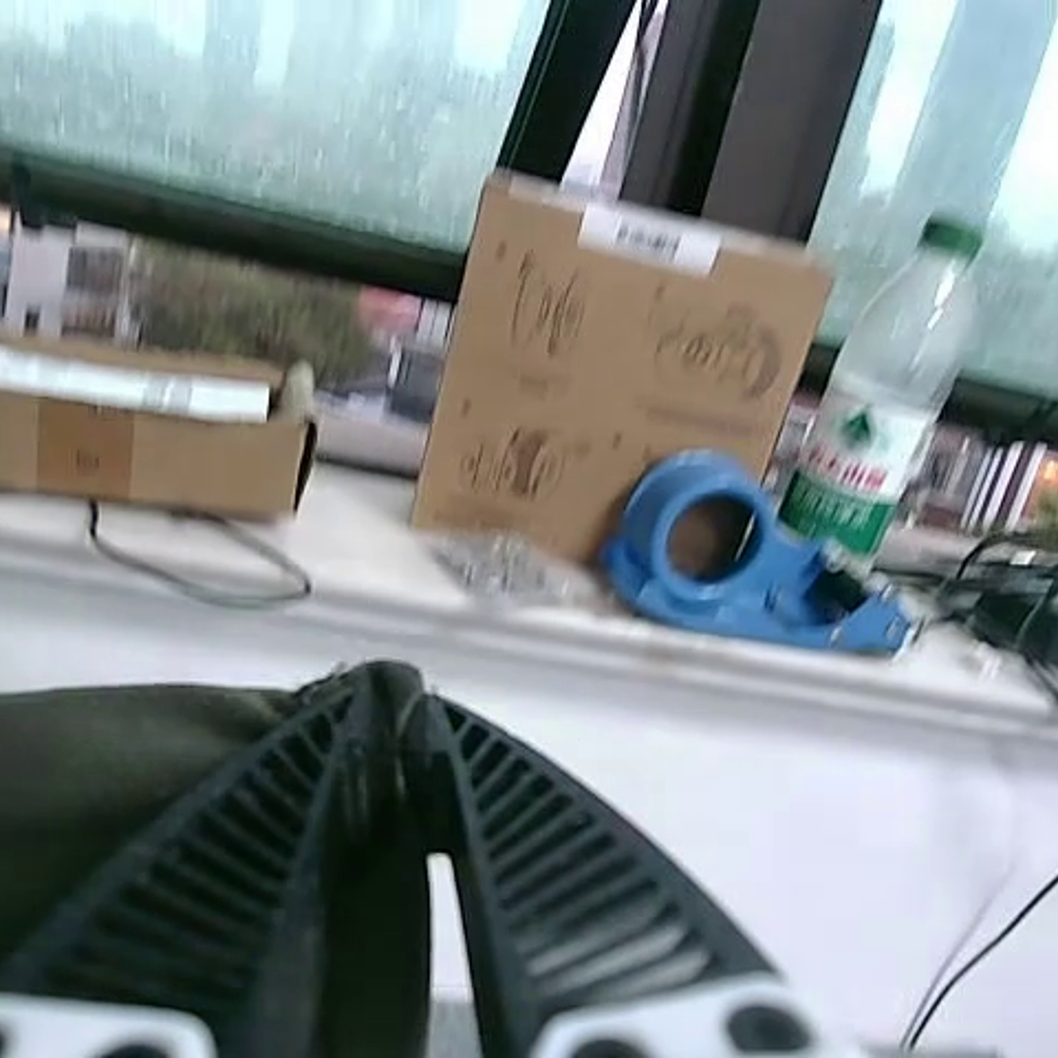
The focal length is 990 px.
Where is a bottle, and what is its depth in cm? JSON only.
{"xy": [882, 422], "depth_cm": 53.7}
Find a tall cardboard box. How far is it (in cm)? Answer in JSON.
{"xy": [618, 364], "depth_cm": 52.9}
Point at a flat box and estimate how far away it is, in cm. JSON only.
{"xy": [100, 422], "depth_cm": 46.0}
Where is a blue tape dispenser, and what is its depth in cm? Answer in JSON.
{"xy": [728, 554], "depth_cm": 55.6}
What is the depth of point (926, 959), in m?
0.647
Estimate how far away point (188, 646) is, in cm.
49.9
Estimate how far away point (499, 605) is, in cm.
50.2
